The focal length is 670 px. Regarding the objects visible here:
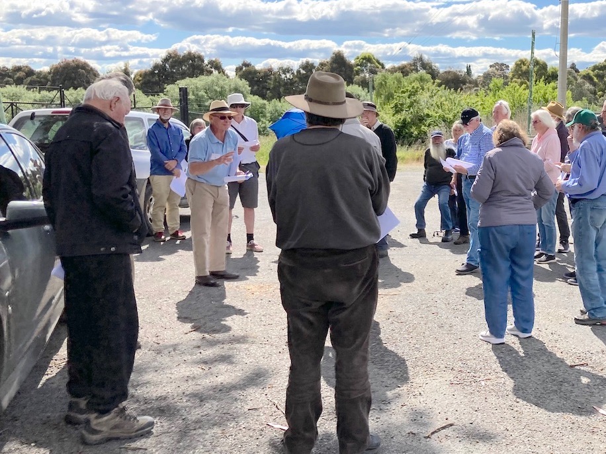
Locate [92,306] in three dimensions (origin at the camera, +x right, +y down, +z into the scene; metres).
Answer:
(-1.23, 0.46, 3.90)

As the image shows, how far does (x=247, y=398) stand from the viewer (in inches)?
177

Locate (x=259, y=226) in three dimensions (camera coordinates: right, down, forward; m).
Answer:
(-0.76, -0.01, 11.59)

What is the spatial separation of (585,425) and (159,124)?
7516 millimetres

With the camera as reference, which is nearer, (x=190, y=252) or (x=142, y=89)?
(x=190, y=252)

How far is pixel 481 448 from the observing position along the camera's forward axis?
3773mm

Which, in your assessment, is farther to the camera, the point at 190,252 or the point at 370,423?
the point at 190,252

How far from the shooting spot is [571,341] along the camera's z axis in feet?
18.4

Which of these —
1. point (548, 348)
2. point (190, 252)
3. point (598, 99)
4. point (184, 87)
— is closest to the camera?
point (548, 348)

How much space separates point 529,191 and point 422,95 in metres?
27.3

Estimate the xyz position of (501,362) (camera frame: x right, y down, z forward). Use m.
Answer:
(1.52, 1.04, 5.13)

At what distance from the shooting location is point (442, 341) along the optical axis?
5629mm

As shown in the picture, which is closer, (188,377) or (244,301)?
(188,377)

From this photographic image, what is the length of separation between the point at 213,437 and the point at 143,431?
0.42 m

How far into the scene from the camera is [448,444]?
3.82 meters

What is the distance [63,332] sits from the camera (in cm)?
598

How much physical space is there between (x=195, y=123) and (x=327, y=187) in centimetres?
798

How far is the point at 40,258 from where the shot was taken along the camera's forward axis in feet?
14.5

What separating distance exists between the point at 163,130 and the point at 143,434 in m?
6.57

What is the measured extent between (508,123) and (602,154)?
1.11 meters

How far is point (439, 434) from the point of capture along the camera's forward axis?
3949 millimetres

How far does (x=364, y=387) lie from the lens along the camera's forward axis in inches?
143

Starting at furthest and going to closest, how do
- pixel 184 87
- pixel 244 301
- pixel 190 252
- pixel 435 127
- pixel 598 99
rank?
pixel 598 99 → pixel 435 127 → pixel 184 87 → pixel 190 252 → pixel 244 301
